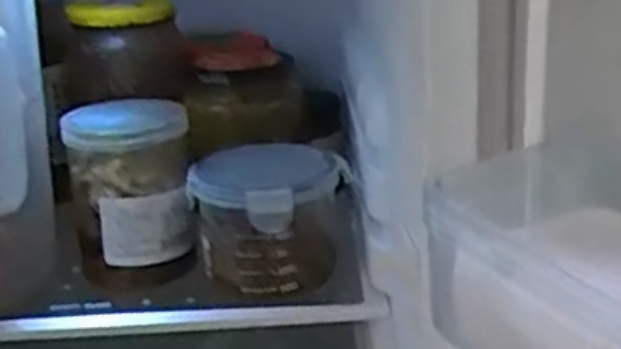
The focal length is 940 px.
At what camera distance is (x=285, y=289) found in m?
0.625

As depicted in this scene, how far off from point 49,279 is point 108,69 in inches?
6.37

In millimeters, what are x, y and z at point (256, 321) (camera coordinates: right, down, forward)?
(-36, 96, 620)

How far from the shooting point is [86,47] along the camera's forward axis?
2.285 ft

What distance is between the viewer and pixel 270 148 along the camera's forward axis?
67.1 centimetres

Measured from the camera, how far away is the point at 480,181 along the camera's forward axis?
311 millimetres

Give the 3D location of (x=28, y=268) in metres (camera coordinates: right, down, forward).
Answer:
(-0.189, 0.063, 0.640)

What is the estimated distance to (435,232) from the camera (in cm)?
28.1

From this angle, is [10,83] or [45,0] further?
[45,0]

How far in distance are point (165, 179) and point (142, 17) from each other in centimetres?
12.1

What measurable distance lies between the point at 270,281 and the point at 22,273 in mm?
166

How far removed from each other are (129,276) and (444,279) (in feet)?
1.344

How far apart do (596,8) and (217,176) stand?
397mm

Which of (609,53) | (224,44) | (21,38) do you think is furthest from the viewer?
(224,44)

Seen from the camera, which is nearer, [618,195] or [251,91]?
[618,195]

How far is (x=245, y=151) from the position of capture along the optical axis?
67.3 cm

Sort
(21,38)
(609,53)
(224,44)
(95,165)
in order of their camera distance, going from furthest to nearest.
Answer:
(224,44), (95,165), (21,38), (609,53)

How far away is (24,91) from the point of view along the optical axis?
1.970 feet

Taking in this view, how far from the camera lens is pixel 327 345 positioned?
72.0cm

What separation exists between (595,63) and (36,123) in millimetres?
427

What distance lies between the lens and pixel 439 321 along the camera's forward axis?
28.8cm

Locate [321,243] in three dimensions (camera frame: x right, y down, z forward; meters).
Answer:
(0.008, 0.048, 0.654)

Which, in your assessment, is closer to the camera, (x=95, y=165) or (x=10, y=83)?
(x=10, y=83)
